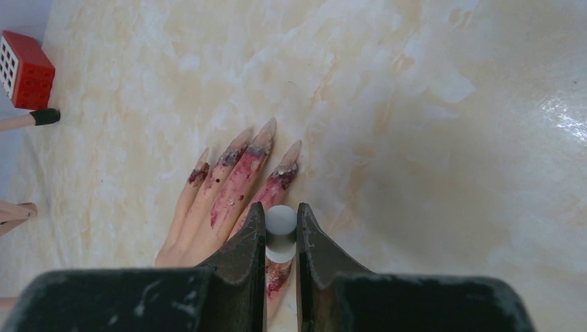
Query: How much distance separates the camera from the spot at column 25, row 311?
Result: roughly 3.2 centimetres
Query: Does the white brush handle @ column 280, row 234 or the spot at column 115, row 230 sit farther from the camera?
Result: the spot at column 115, row 230
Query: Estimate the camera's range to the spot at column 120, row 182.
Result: roughly 29.6 centimetres
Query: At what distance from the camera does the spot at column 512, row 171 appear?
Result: roughly 12.1 centimetres
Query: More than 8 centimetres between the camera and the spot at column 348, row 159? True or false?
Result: true
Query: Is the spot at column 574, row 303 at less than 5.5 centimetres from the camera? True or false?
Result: false
